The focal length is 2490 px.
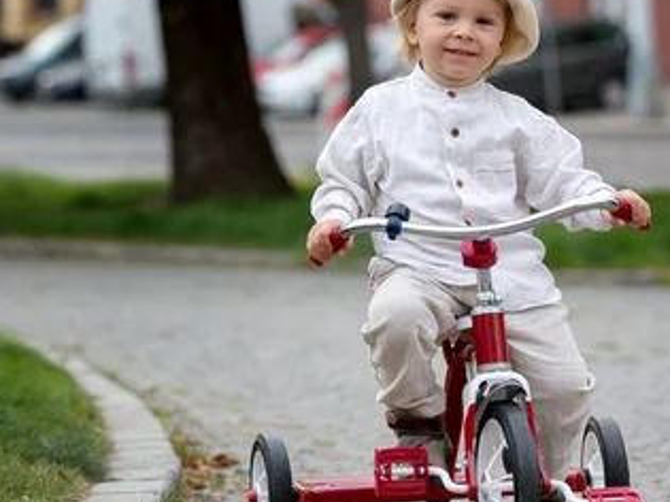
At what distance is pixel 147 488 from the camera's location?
738 centimetres

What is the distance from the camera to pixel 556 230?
16.2 meters

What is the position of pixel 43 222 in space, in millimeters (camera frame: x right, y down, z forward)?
(-2249, -221, 19143)

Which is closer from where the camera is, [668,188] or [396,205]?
[396,205]

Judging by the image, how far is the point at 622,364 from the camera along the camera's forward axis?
10967mm

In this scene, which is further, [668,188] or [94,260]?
[668,188]

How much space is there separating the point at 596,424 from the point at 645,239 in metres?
9.18

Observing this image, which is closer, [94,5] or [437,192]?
[437,192]

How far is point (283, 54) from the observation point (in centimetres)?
4286

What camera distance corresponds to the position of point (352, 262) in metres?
16.1

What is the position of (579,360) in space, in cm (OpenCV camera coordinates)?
(62, 28, 638)

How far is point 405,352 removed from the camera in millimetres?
6212

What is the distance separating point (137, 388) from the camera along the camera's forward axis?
10657 mm

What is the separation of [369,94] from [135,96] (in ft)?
128

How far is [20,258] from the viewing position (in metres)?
17.8

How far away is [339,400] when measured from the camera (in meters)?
10.1

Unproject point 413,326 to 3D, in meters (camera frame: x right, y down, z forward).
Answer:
(0.20, 0.19, 6.18)

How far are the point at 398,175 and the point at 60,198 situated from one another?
15500 mm

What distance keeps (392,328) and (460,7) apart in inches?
33.0

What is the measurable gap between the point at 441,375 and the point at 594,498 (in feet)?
17.0

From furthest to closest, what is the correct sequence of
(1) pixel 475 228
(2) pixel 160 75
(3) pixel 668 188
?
(2) pixel 160 75, (3) pixel 668 188, (1) pixel 475 228

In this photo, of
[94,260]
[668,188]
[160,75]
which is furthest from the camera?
[160,75]

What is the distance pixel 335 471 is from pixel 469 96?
232cm
